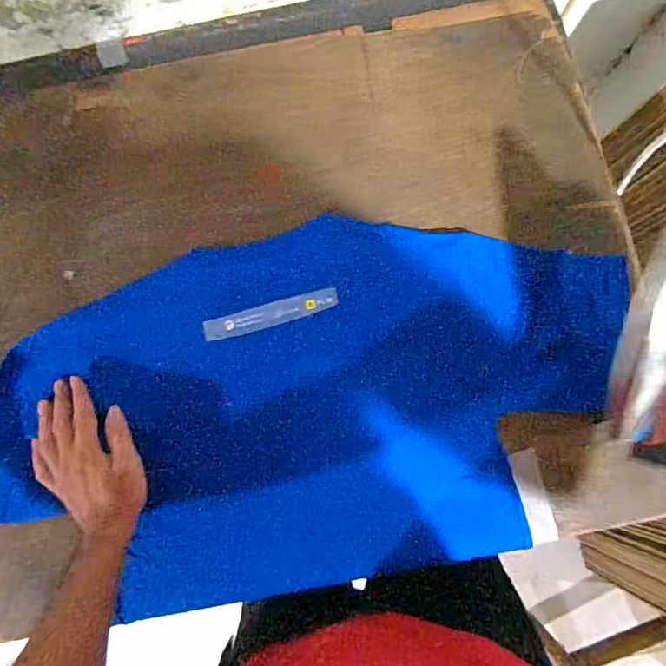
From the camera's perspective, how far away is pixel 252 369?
22.44 inches

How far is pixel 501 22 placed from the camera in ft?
1.892

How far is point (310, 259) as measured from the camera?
0.572 meters

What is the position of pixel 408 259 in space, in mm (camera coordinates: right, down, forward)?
(86, -84, 558)

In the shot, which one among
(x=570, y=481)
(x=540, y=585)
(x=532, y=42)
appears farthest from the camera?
(x=540, y=585)

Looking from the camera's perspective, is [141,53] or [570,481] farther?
[141,53]

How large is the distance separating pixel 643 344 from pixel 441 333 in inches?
7.74

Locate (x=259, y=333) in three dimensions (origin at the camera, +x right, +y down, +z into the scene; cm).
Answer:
(-8.6, 0.0, 57.2)

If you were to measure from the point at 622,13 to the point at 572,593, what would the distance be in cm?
131.2

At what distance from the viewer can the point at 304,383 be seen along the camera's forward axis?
1.885 feet

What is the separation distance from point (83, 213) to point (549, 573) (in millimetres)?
1270

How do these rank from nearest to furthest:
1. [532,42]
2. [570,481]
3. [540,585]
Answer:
[570,481] < [532,42] < [540,585]

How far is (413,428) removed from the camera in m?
0.552

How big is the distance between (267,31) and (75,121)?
0.257 meters

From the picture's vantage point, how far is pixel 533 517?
0.517m

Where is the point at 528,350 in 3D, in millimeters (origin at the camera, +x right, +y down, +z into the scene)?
(210, 19, 529)

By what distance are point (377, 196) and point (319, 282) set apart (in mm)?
118

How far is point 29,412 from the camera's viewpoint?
1.750ft

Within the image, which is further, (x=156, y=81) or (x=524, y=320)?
(x=156, y=81)

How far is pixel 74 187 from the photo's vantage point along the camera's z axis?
1.882ft

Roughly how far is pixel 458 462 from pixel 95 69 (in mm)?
621

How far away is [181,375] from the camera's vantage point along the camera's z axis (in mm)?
550
